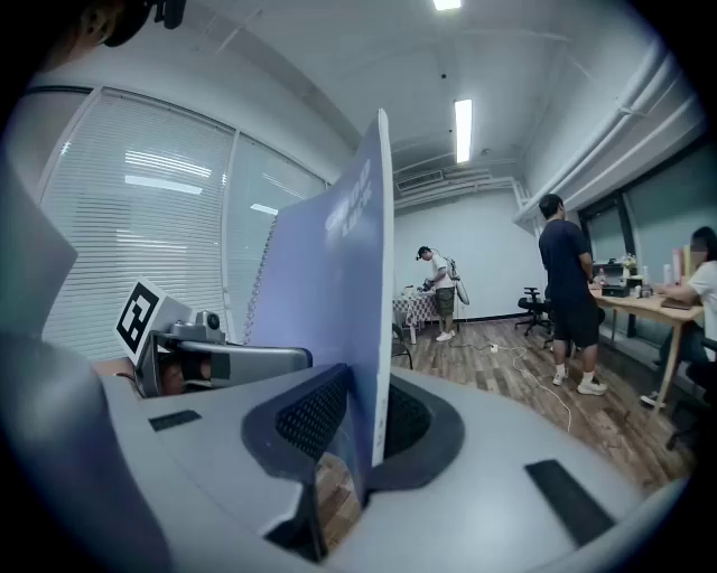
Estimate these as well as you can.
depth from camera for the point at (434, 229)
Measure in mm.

It's about 3386 millimeters away.

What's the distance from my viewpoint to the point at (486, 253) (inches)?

113.4 inches, roughly.

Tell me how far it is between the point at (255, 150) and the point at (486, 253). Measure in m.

Approximately 3.872 meters.

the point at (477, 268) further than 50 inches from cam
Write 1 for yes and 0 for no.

1

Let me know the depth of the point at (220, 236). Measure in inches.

The depth is 32.5 inches.

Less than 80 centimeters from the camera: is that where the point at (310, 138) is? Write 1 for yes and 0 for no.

0

